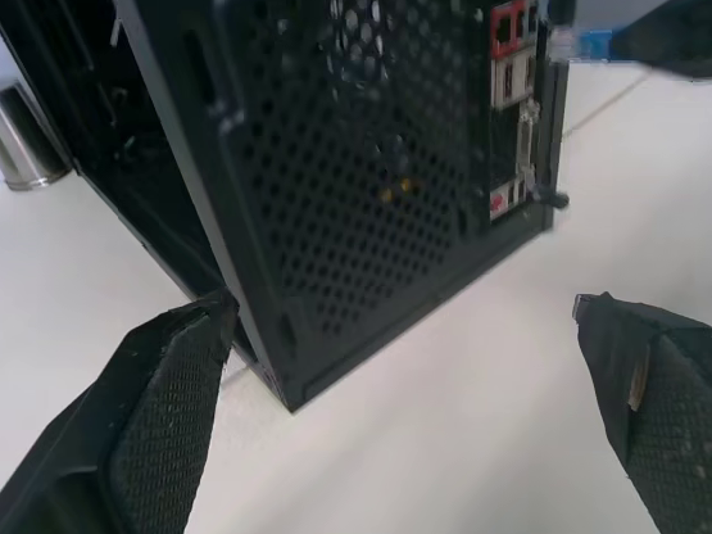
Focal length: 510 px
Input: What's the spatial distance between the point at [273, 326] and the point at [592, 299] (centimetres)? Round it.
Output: 13
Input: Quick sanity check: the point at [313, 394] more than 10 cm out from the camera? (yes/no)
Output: yes
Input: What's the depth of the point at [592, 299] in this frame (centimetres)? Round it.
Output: 10
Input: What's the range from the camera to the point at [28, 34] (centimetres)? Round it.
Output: 37
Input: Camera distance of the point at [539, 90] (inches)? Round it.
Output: 9
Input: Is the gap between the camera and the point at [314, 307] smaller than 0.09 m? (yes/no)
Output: no
